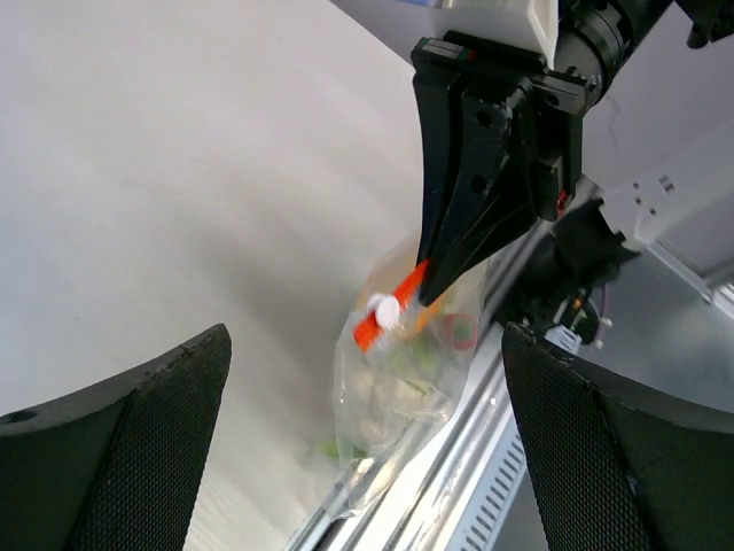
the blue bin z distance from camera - Can't see any blue bin
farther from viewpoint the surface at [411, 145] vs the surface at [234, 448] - The surface at [411, 145]
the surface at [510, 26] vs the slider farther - The slider
